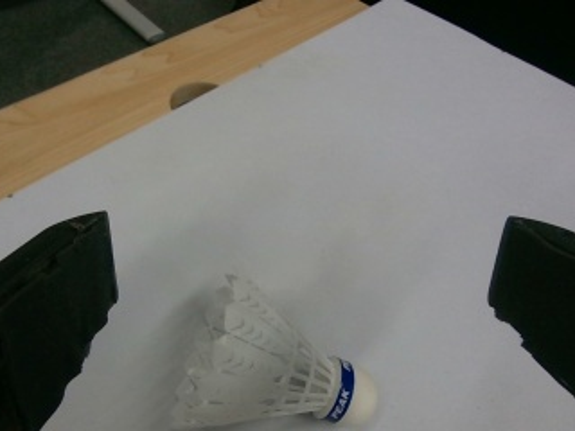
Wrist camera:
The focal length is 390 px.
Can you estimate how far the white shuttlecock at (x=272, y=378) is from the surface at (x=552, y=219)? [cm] approximately 22.4 cm
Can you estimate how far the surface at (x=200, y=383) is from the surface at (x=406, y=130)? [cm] approximately 23.5 cm
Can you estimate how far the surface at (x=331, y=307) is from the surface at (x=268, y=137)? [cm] approximately 12.5 cm
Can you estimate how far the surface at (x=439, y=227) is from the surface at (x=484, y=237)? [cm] approximately 2.8 cm
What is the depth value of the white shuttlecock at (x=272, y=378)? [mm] approximately 138 mm
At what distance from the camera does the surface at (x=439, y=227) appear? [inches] approximately 9.6 in
